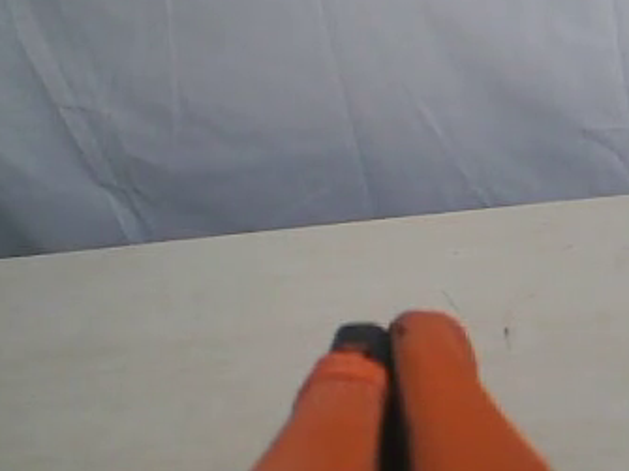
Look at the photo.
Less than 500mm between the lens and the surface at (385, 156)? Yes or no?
no
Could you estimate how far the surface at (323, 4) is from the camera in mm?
approx. 802mm
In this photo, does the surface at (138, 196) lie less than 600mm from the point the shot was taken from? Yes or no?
no
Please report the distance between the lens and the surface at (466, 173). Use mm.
approx. 840mm
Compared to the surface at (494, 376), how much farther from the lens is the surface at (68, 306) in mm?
approx. 224mm
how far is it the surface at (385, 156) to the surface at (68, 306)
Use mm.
approx. 308mm
